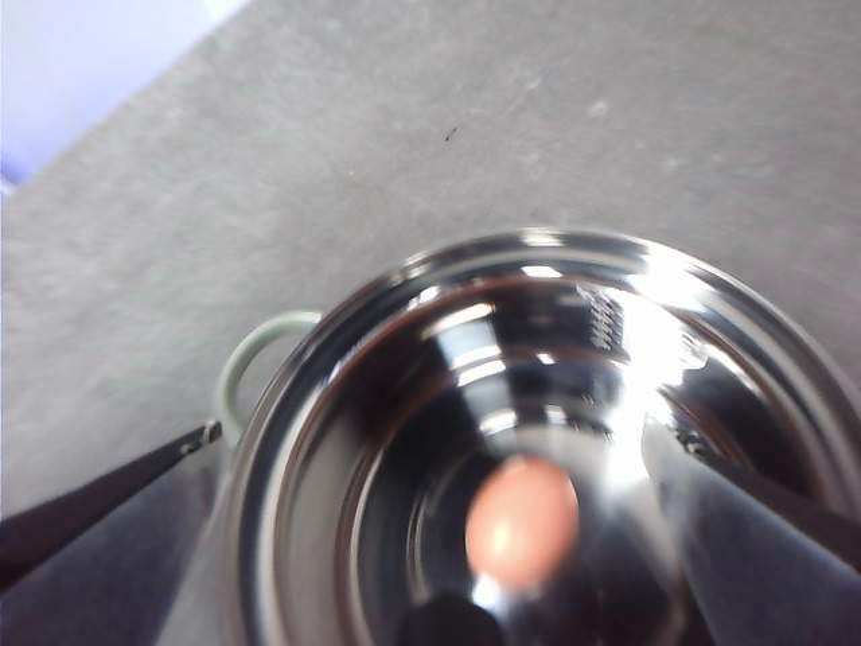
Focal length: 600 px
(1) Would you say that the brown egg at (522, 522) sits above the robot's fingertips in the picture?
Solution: no
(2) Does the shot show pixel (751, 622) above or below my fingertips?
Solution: below
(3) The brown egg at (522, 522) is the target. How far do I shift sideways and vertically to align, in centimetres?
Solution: 3.4 cm right, 9.9 cm down
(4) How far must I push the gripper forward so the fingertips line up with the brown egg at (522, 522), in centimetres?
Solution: 9.2 cm
